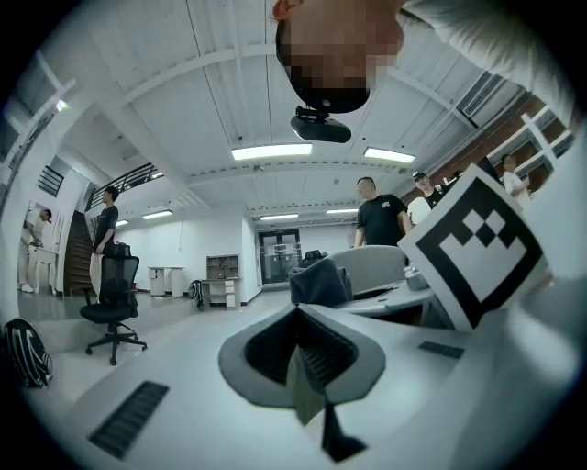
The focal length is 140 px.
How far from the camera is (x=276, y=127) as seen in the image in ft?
5.816

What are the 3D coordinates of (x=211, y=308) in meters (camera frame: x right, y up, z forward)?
(-1.880, -1.670, 2.681)

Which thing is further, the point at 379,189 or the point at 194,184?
the point at 379,189

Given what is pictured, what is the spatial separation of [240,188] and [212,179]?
0.845 metres

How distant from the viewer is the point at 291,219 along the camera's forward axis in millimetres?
4690

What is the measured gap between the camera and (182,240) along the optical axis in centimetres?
323.2

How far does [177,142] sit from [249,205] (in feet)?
8.583

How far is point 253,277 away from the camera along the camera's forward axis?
3906 mm

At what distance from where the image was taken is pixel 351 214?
470.2 centimetres

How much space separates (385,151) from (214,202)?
13.853 feet

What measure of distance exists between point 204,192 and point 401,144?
180.72 inches

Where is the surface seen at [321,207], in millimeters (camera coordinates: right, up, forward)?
(941, 984, 4575)

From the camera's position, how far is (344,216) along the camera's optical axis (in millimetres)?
4712

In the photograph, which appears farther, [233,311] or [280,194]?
[280,194]

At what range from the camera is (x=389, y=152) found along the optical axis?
190.8 centimetres

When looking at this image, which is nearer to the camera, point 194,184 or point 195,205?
point 194,184

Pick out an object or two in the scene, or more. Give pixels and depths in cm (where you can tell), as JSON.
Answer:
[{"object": "black office chair", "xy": [112, 303]}, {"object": "cloth", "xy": [319, 283], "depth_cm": 13.4}]

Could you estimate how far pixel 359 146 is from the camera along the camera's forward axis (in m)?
2.228
